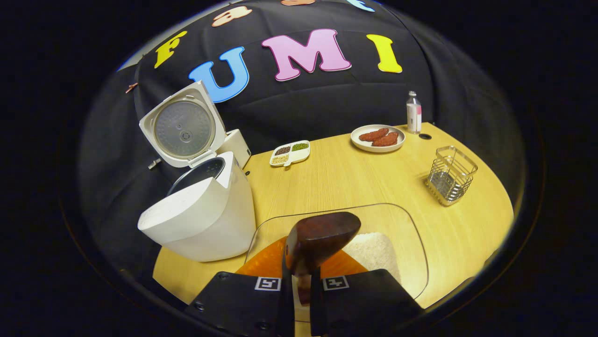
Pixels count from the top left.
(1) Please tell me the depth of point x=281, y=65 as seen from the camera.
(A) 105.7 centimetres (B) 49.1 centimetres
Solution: (B) 49.1 centimetres
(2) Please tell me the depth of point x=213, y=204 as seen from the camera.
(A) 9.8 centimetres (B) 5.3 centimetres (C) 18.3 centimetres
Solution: (C) 18.3 centimetres
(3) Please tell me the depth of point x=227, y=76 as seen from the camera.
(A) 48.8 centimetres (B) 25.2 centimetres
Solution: (A) 48.8 centimetres
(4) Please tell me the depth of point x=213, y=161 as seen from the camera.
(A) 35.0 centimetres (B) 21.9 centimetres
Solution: (A) 35.0 centimetres
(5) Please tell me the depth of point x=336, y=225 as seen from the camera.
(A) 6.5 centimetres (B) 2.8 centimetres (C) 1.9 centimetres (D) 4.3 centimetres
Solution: (A) 6.5 centimetres
